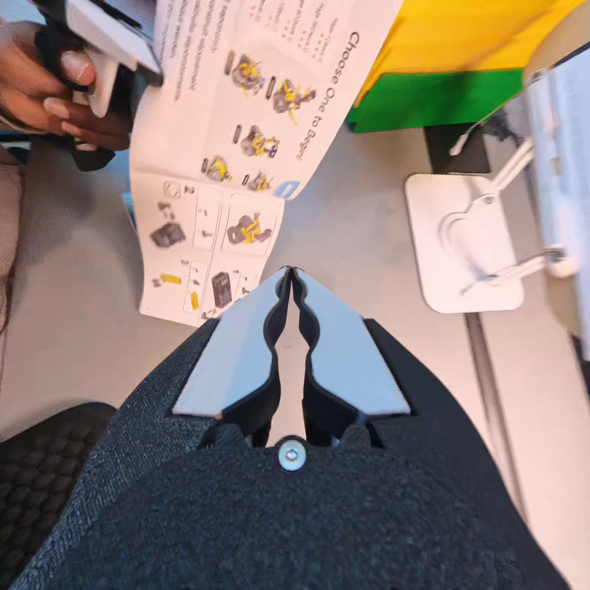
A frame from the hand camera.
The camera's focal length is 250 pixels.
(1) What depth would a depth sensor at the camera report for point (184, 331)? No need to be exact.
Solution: Around 31 centimetres.
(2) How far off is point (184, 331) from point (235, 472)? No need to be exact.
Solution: I'd say 29 centimetres.
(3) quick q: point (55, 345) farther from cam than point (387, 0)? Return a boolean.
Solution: True
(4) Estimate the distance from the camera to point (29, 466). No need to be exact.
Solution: Its depth is about 24 centimetres.
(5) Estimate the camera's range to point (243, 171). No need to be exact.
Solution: 18 centimetres or so.
